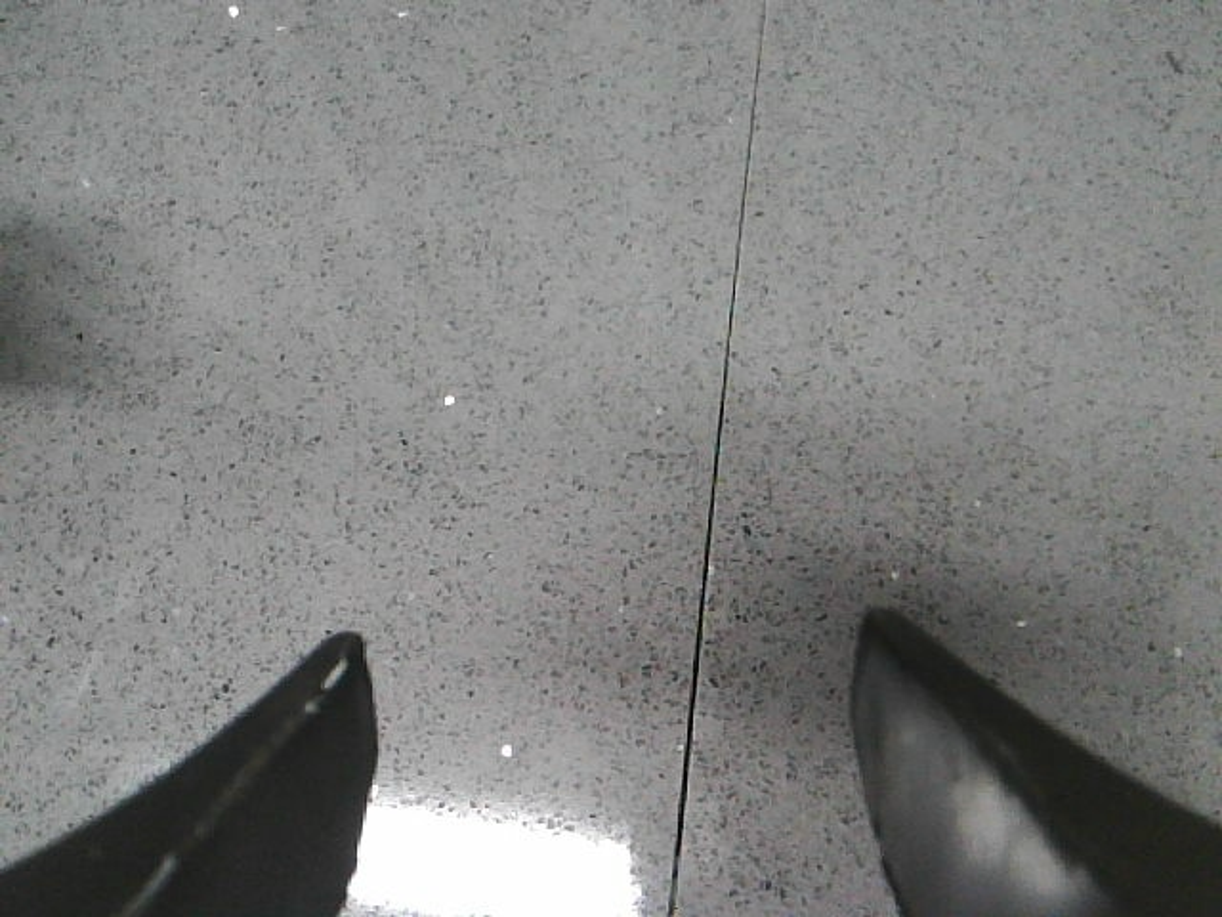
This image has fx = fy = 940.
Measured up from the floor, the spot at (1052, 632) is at 0 cm.
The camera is 34 cm above the floor.
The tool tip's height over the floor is 22 cm.
